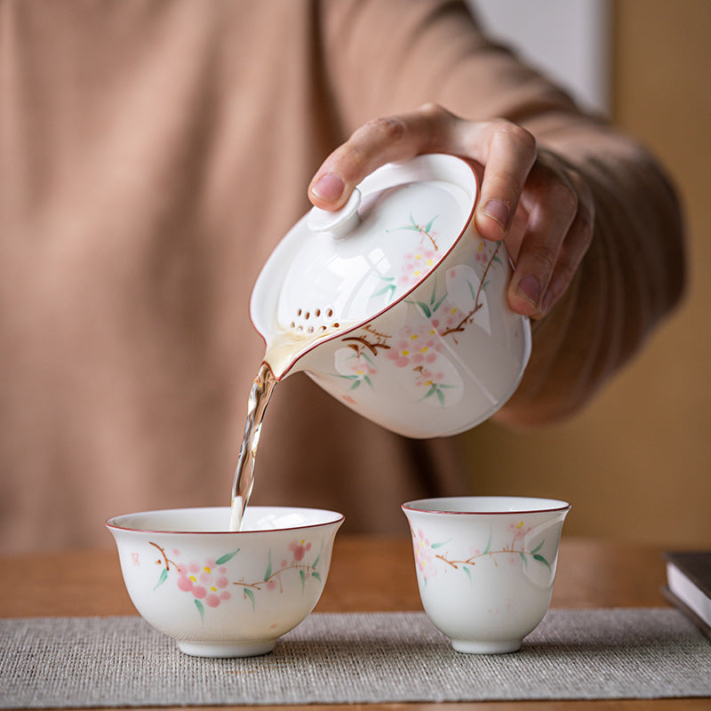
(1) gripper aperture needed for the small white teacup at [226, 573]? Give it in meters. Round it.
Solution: 0.07
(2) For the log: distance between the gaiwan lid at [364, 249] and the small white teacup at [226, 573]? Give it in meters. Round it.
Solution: 0.12
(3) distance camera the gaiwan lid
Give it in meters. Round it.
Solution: 0.50
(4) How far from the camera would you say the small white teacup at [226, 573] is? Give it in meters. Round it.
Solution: 0.48
